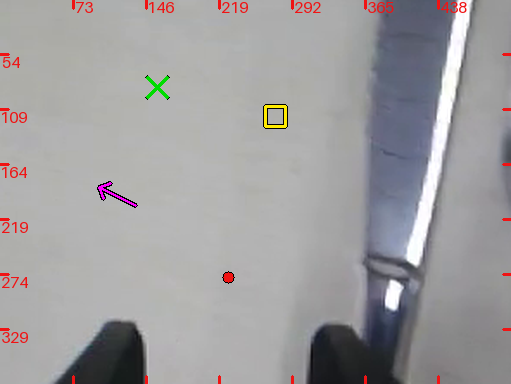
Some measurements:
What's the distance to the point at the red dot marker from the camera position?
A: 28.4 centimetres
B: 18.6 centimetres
B
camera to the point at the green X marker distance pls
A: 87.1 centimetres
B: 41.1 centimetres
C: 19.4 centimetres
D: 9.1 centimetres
C
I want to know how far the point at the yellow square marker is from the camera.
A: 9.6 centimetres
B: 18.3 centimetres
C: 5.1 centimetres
B
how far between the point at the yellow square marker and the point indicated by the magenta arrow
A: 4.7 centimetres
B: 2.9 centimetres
A
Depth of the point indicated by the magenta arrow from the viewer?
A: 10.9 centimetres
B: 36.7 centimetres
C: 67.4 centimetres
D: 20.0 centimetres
D
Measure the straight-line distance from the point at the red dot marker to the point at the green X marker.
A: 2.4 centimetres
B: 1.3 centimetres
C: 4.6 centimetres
C
